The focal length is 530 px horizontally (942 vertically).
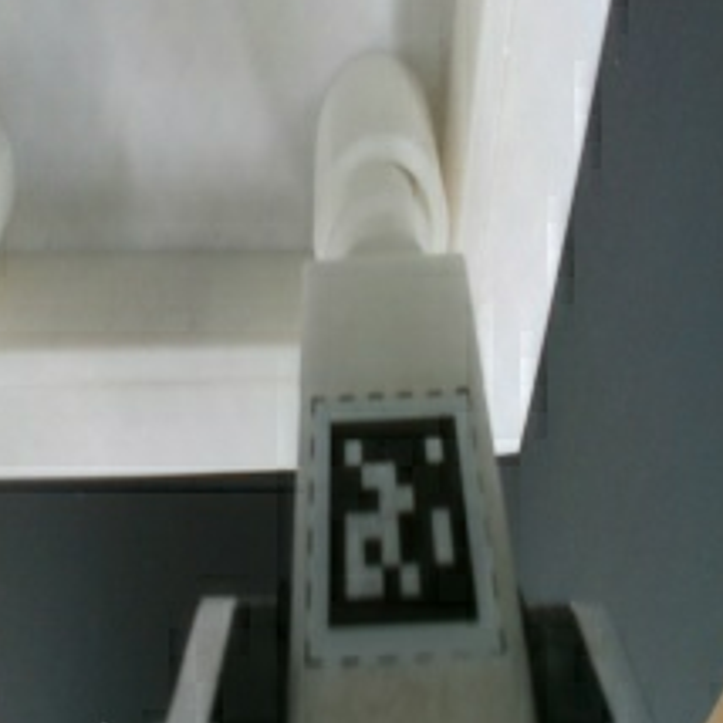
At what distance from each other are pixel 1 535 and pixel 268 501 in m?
0.10

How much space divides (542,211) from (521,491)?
9.9 centimetres

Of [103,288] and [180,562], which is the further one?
[180,562]

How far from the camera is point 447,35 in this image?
0.442 feet

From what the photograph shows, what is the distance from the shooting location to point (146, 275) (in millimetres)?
148

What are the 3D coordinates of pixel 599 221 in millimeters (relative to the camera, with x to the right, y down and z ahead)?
(74, -25, 166)

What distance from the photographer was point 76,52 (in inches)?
5.16

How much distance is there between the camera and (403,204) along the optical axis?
0.10m

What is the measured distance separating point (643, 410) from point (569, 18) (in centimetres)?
11.8

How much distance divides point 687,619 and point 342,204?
9.10 inches

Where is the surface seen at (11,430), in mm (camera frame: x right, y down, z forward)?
(-93, 10, 143)

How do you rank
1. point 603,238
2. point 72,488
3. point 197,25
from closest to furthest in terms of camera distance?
point 197,25 < point 603,238 < point 72,488

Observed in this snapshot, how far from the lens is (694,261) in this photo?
0.573 ft

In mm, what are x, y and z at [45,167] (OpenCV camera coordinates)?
(-83, -29, 141)

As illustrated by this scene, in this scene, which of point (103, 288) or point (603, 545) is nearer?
point (103, 288)

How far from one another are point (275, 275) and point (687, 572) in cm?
20.2

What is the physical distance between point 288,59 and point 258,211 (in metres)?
0.03

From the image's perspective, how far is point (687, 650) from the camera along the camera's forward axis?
26.3 centimetres

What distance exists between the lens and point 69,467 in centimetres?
14.9

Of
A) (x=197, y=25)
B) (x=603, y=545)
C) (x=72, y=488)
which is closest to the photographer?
(x=197, y=25)

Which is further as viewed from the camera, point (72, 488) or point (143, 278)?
point (72, 488)

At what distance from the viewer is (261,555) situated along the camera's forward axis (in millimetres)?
216

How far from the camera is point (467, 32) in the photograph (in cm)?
11.9
